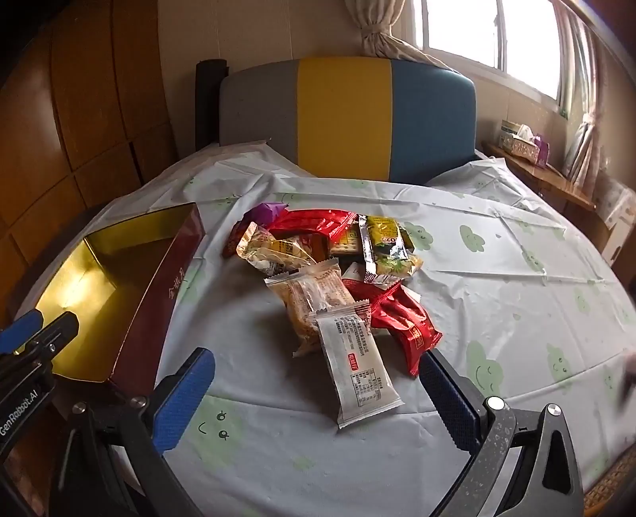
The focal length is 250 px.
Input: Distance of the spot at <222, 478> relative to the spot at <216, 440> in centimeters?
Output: 3.1 cm.
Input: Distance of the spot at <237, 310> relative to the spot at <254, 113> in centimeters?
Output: 96.5 cm.
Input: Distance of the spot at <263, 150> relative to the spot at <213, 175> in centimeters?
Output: 33.0 cm.
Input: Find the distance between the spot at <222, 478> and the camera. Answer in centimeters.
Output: 12.0 cm.
